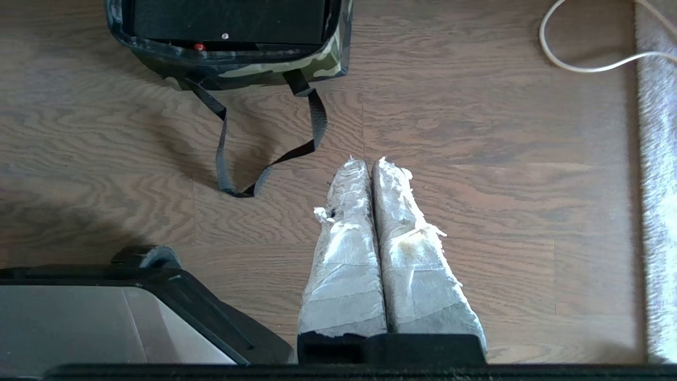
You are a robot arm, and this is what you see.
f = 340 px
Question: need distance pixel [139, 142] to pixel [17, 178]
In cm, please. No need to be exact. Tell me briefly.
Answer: I'd say 24 centimetres.

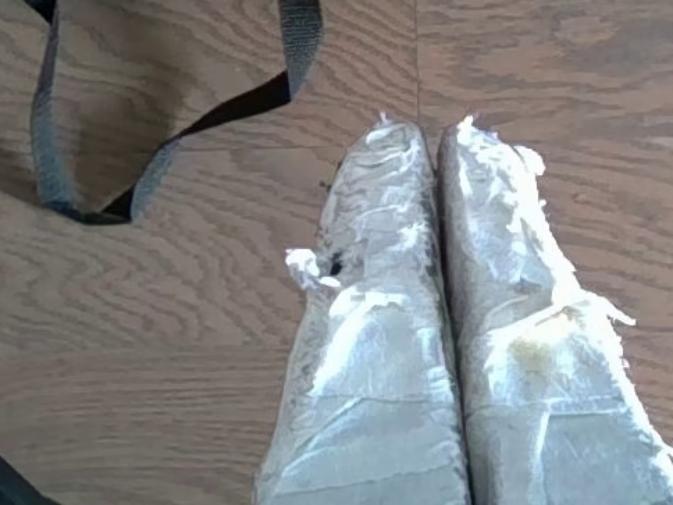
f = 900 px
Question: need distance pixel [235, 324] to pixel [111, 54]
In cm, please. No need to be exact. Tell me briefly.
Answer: I'd say 20 centimetres.

